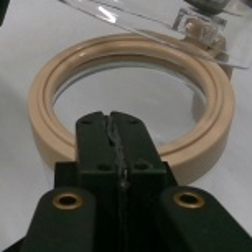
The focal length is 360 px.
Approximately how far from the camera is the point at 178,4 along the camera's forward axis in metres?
0.131

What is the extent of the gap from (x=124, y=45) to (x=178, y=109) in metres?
0.100

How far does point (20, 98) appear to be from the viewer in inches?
10.63

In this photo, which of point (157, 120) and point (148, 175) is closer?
point (148, 175)

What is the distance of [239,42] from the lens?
147mm

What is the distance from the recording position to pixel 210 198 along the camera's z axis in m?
0.073

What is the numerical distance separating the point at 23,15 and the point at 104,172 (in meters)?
0.317

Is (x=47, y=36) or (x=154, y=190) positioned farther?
(x=47, y=36)

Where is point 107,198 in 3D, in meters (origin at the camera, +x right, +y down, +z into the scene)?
(-0.004, 0.015, 0.077)

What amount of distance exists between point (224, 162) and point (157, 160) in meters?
0.163

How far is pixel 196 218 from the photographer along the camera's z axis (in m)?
0.067

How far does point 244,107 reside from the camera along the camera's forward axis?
264 millimetres

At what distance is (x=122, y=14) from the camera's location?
0.423ft

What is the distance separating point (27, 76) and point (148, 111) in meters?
0.105

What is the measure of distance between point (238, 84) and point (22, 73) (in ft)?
0.558

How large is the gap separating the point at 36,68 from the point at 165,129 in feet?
0.399

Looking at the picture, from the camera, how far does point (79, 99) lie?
27.0 centimetres

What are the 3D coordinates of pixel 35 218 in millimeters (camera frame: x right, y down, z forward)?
(-16, 17, 64)

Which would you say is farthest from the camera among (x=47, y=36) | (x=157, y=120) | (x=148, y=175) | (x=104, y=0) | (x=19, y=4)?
(x=19, y=4)

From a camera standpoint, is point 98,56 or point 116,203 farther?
point 98,56

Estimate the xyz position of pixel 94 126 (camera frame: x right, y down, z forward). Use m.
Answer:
(-0.009, 0.000, 0.097)

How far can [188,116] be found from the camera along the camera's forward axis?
259mm

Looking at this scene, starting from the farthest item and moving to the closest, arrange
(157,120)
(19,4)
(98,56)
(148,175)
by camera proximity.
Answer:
(19,4) → (157,120) → (98,56) → (148,175)
